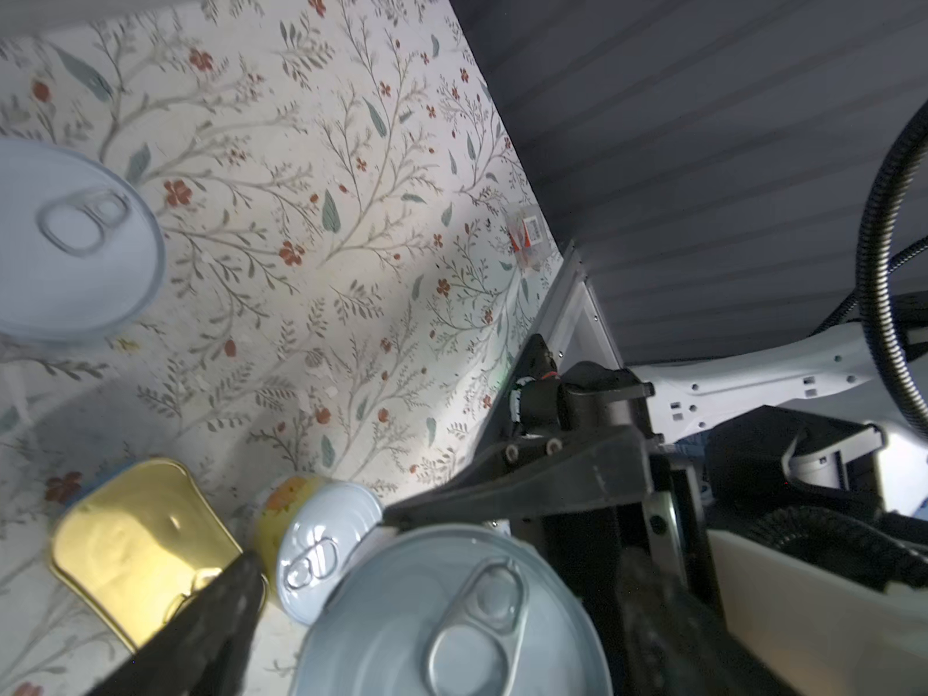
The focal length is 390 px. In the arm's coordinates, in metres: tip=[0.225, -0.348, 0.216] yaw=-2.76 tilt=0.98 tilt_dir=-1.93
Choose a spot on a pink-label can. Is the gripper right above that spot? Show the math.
Pink-label can: at (454, 620)
Going straight down, the gripper lands at: (434, 574)
Gap right in the picture ≈ 0.002 m
Gap up in the picture ≈ -0.008 m
Picture right, in the arm's axes = (cos(yaw), sin(yaw)) = (cos(-2.76), sin(-2.76)) = (-0.928, -0.372)
Picture up, in the arm's axes = (-sin(yaw), cos(yaw)) = (0.372, -0.928)
Move = gap right * picture right + gap up * picture up = 0.002 * (-0.928, -0.372) + (-0.008) * (0.372, -0.928) = (-0.005, 0.007) m
New position = tip + move = (0.225, -0.348) + (-0.005, 0.007) = (0.220, -0.341) m
Length of the move = sqrt((-0.005)^2 + 0.007^2) = 0.009 m
Lined up (within 0.02 m)? 0.009 < 0.02, so yes
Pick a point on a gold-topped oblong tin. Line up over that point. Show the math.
Gold-topped oblong tin: at (133, 542)
Going straight down, the gripper lands at: (434, 574)
Gap right in the picture ≈ -0.034 m
Gap up in the picture ≈ -0.012 m, ignoring height (the point only appears above the landing spot because of the viewpoint)
Picture right, in the arm's axes = (cos(yaw), sin(yaw)) = (cos(-2.76), sin(-2.76)) = (-0.928, -0.372)
Picture up, in the arm's axes = (-sin(yaw), cos(yaw)) = (0.372, -0.928)
Move = gap right * picture right + gap up * picture up = -0.034 * (-0.928, -0.372) + (-0.012) * (0.372, -0.928) = (0.027, 0.024) m
New position = tip + move = (0.225, -0.348) + (0.027, 0.024) = (0.252, -0.324) m
Length of the move = sqrt(0.027^2 + 0.024^2) = 0.036 m
Lined up to begin with (within 0.02 m)? 0.036 >= 0.02, so no
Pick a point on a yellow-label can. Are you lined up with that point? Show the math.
Yellow-label can: at (314, 542)
Going straight down, the gripper lands at: (434, 574)
Gap right in the picture ≈ 0.048 m, ignoring height (the point only appears left of the landing spot because of the viewpoint)
Gap up in the picture ≈ -0.026 m, ignoring height (the point only appears above the landing spot because of the viewpoint)
Picture right, in the arm's axes = (cos(yaw), sin(yaw)) = (cos(-2.76), sin(-2.76)) = (-0.928, -0.372)
Picture up, in the arm's axes = (-sin(yaw), cos(yaw)) = (0.372, -0.928)
Move = gap right * picture right + gap up * picture up = 0.048 * (-0.928, -0.372) + (-0.026) * (0.372, -0.928) = (-0.054, 0.006) m
New position = tip + move = (0.225, -0.348) + (-0.054, 0.006) = (0.171, -0.342) m
Length of the move = sqrt((-0.054)^2 + 0.006^2) = 0.054 m
Lined up (within 0.02 m)? 0.054 >= 0.02, so no
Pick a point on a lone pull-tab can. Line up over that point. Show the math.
Lone pull-tab can: at (25, 240)
Going straight down, the gripper lands at: (434, 574)
Gap right in the picture ≈ -0.083 m
Gap up in the picture ≈ 0.100 m
Picture right, in the arm's axes = (cos(yaw), sin(yaw)) = (cos(-2.76), sin(-2.76)) = (-0.928, -0.372)
Picture up, in the arm's axes = (-sin(yaw), cos(yaw)) = (0.372, -0.928)
Move = gap right * picture right + gap up * picture up = -0.083 * (-0.928, -0.372) + 0.100 * (0.372, -0.928) = (0.114, -0.062) m
New position = tip + move = (0.225, -0.348) + (0.114, -0.062) = (0.339, -0.410) m
Length of the move = sqrt(0.114^2 + (-0.062)^2) = 0.130 m
Lined up to begin with (within 0.02 m)? 0.130 >= 0.02, so no
